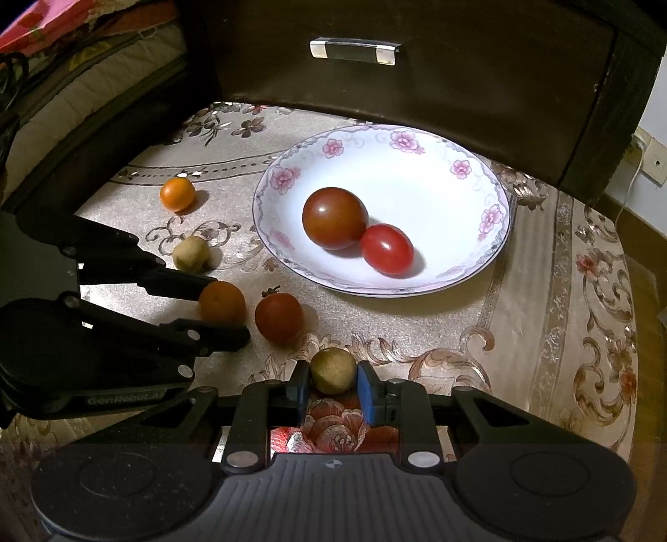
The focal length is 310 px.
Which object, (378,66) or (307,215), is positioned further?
(378,66)

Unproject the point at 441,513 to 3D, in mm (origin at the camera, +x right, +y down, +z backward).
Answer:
(18, 37, -40)

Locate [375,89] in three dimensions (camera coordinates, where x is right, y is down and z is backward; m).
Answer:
(0.041, -0.210, -0.265)

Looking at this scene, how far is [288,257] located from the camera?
0.595 ft

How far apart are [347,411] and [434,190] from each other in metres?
0.182

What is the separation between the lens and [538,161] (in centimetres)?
23.1

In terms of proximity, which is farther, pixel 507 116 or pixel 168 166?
pixel 168 166

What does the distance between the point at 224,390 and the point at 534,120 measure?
12.84 inches

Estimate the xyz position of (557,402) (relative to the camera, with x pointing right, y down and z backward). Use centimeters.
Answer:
(13.5, 6.6, -14.4)

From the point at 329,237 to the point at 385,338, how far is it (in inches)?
2.75

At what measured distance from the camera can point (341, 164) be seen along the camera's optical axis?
254 millimetres

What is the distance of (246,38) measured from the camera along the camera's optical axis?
265mm

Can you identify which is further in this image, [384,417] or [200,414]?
[384,417]

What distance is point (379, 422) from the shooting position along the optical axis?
96 mm

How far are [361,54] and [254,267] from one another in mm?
219

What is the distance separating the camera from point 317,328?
0.187 m

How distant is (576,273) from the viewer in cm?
19.1

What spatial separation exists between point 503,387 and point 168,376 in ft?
0.567

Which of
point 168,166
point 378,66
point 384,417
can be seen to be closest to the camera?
point 384,417

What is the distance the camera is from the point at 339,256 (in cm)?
20.4

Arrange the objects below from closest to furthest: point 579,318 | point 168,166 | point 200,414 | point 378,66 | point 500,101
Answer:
point 200,414 → point 579,318 → point 500,101 → point 378,66 → point 168,166

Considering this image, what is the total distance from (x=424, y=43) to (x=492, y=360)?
0.871 ft

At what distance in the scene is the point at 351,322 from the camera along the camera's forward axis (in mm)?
187
